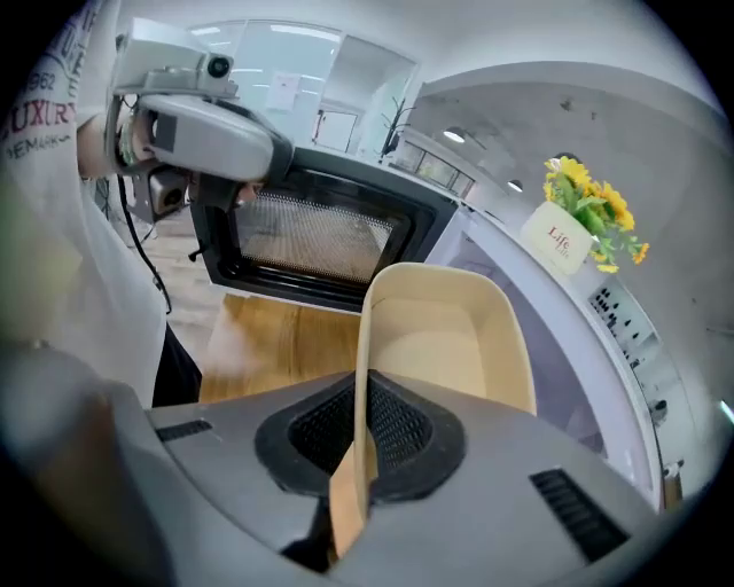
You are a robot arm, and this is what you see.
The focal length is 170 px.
(1) What's the range from the camera to the door at pixel (320, 235)? A rough figure will do. Reply in plain English.
Solution: The scene depth at the door at pixel (320, 235) is 219 millimetres.
(2) Could you work out the distance between the door at pixel (320, 235) and the surface at (431, 263)? A rough figure will do. Reply in plain English.
Solution: A string stretched from the door at pixel (320, 235) to the surface at (431, 263) would measure 158 millimetres.
(3) Tell which is farther away: the surface at (353, 178) or the surface at (287, 358). Reply in plain English.
Solution: Of the pair the surface at (353, 178) and the surface at (287, 358), the one farther out is the surface at (287, 358).
(4) Based on this photo, what's the distance between the surface at (287, 358) and the surface at (231, 226)? A rough figure will do. Reply in plain English.
Solution: Going straight from the surface at (287, 358) to the surface at (231, 226) covers 210 millimetres.
(5) The surface at (268, 216) from the surface at (353, 178), distance? A rough figure will do. Reply in plain English.
Solution: The surface at (268, 216) and the surface at (353, 178) are 119 millimetres apart.
(6) What's the distance to the surface at (431, 263) from the camera position? A rough figure will do. Reply in plain English.
Solution: Looking through the camera, the surface at (431, 263) is about 238 millimetres away.
